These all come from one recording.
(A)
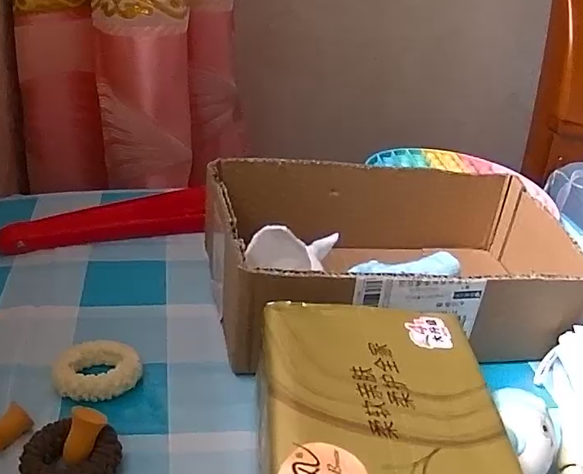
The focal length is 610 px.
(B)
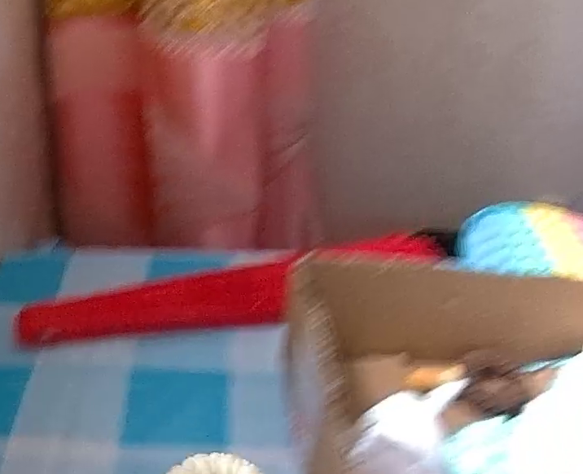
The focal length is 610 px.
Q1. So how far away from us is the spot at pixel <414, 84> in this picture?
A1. Estimated at 107.8cm.

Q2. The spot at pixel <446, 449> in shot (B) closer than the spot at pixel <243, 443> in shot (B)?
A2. Yep

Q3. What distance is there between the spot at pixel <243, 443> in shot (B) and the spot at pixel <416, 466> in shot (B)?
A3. Looks like 11.5cm.

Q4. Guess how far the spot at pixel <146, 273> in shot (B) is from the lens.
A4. 40.3cm, roughly.

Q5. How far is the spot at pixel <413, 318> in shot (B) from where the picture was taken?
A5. It's 32.2cm away.

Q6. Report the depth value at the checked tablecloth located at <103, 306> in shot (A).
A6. I'd say 36.7cm.

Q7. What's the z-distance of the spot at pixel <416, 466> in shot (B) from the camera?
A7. Depth: 19.6cm.

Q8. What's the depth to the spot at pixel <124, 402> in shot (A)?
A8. Depth: 29.4cm.

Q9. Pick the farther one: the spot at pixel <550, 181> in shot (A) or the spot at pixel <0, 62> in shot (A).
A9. The spot at pixel <550, 181> in shot (A).

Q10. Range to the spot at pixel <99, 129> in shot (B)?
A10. I'd estimate 51.6cm.

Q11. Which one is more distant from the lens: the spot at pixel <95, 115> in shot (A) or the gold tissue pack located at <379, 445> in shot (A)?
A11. The spot at pixel <95, 115> in shot (A).

